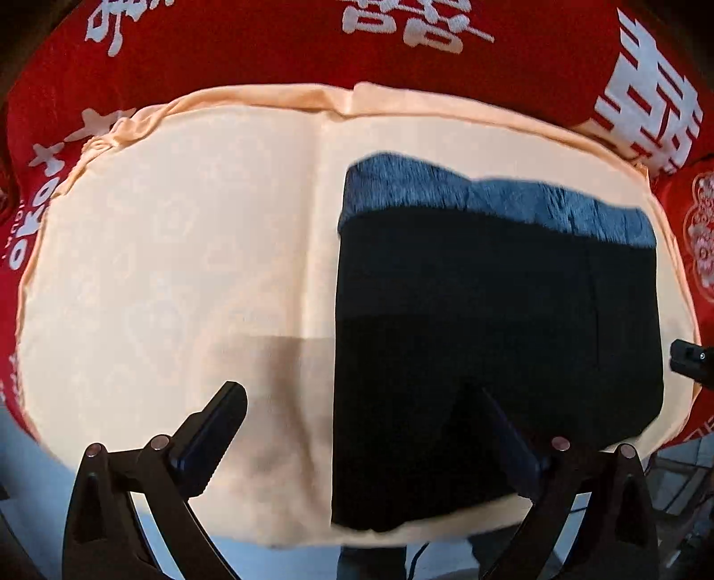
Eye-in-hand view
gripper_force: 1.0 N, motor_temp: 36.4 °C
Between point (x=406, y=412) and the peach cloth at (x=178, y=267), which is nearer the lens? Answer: point (x=406, y=412)
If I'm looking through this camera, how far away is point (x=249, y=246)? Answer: 20.1 cm
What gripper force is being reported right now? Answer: The gripper force reads 1.0 N.
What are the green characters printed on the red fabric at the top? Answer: They're white, not green; they look like Chinese characters.
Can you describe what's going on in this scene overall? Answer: A wide-angle view looks down on a pale peach cloth spread over a red fabric with white printed characters. A dark garment or piece of cloth with a blue band along one edge lies on the right side of it. Black gripper parts reach in from the bottom of the view.
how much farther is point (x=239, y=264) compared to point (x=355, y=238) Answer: 7.5 cm
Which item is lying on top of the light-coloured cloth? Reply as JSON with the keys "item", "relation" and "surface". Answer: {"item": "dark fabric with a blue band", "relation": "on", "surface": "pale peach cloth"}
